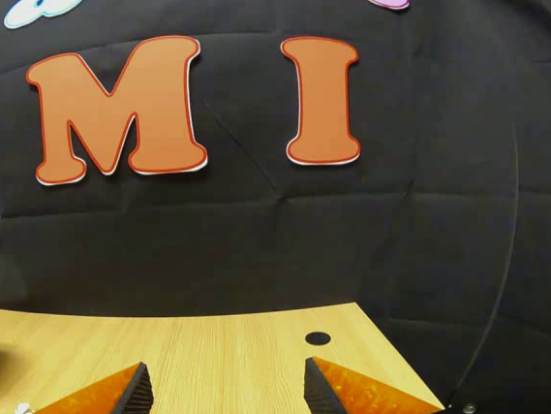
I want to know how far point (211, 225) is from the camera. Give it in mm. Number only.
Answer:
595
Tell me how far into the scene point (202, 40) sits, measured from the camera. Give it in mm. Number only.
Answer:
508
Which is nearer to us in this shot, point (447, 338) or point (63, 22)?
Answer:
point (63, 22)
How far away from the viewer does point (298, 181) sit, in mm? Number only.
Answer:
609
